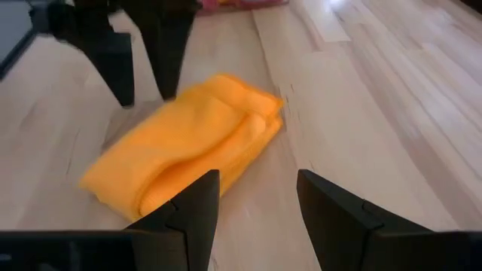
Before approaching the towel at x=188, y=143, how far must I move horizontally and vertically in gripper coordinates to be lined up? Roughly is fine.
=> left: 5 centimeters, down: 2 centimeters
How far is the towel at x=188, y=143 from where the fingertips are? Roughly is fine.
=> 11 centimeters
